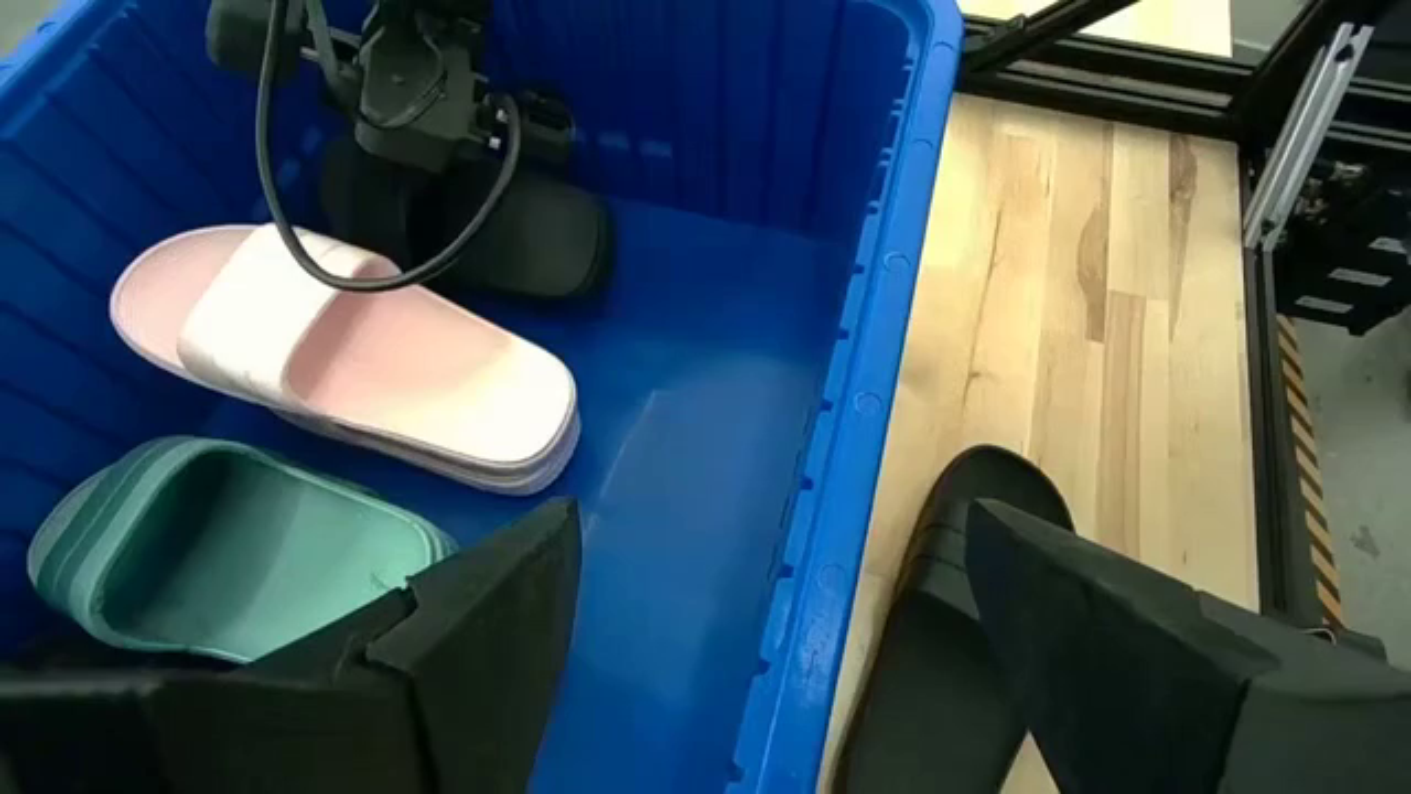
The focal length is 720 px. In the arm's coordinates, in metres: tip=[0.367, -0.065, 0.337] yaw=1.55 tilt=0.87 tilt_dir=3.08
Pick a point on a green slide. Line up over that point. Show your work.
Green slide: at (223, 554)
Spot straight below the gripper: (706, 731)
Gap right in the picture ≈ -0.239 m
Gap up in the picture ≈ 0.070 m
Picture right, in the arm's axes = (cos(yaw), sin(yaw)) = (cos(1.55), sin(1.55)) = (0.021, 1.000)
Picture up, in the arm's axes = (-sin(yaw), cos(yaw)) = (-1.000, 0.021)
Move = gap right × picture right + gap up × picture up = -0.239 × (0.021, 1.000) + 0.070 × (-1.000, 0.021) = (-0.075, -0.238) m
New position = tip + move = (0.367, -0.065) + (-0.075, -0.238) = (0.292, -0.303) m
Distance to move = √((-0.075)² + (-0.238)²) = 0.250 m
Lined up before moving (within 0.02 m)? 0.250 ≥ 0.02, so no
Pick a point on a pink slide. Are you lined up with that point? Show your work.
Pink slide: at (356, 365)
Spot straight below the gripper: (706, 731)
Gap right in the picture ≈ -0.199 m
Gap up in the picture ≈ 0.177 m
Picture right, in the arm's axes = (cos(yaw), sin(yaw)) = (cos(1.55), sin(1.55)) = (0.021, 1.000)
Picture up, in the arm's axes = (-sin(yaw), cos(yaw)) = (-1.000, 0.021)
Move = gap right × picture right + gap up × picture up = -0.199 × (0.021, 1.000) + 0.177 × (-1.000, 0.021) = (-0.181, -0.195) m
New position = tip + move = (0.367, -0.065) + (-0.181, -0.195) = (0.186, -0.260) m
Distance to move = √((-0.181)² + (-0.195)²) = 0.266 m
Lined up (within 0.02 m)? 0.266 ≥ 0.02, so no
